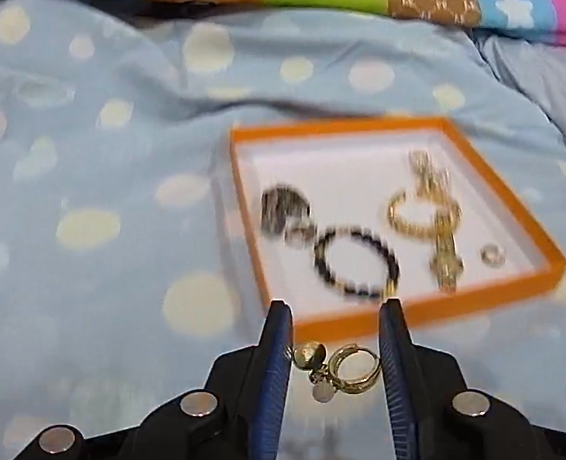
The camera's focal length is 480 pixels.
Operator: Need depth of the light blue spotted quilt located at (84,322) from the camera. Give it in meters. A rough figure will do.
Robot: Estimated at 0.28 m.
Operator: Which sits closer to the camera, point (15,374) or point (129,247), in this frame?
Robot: point (15,374)
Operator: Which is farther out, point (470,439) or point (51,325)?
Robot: Looks like point (51,325).
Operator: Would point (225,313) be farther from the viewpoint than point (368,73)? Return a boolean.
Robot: false
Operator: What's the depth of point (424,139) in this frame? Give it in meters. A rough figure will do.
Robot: 0.43 m.
